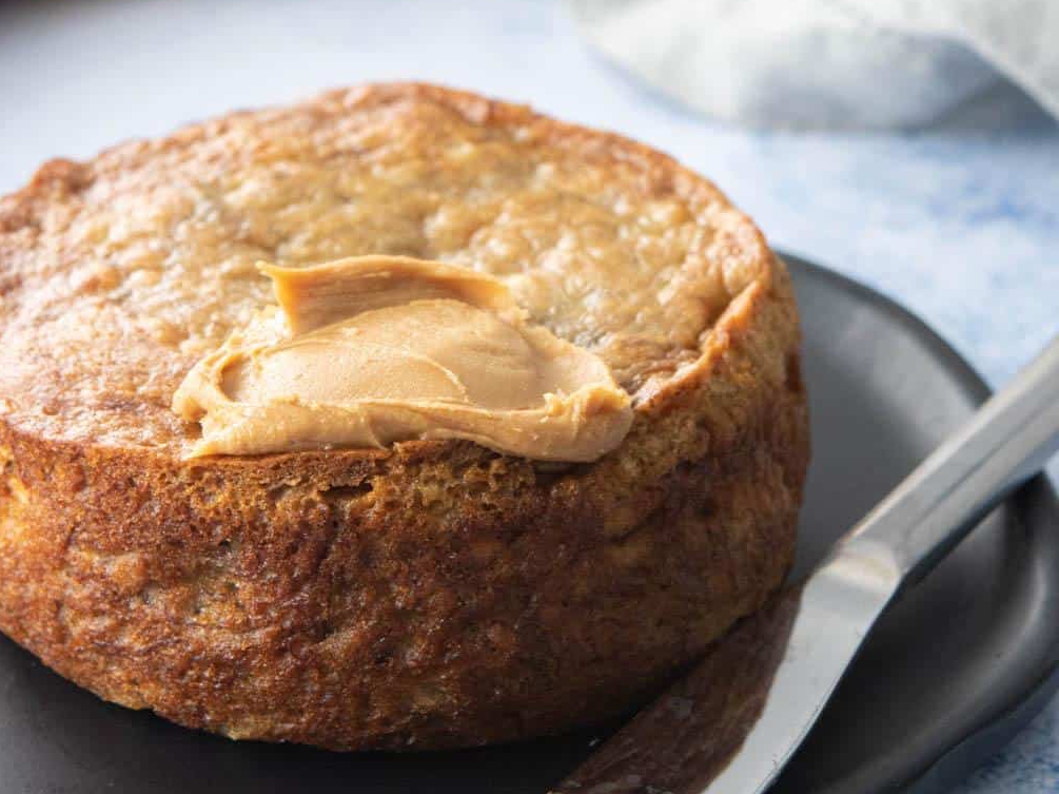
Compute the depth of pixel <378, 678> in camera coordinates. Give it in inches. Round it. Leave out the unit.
17
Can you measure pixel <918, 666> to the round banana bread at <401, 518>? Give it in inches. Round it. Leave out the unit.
3
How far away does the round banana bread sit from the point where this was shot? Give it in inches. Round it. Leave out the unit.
17
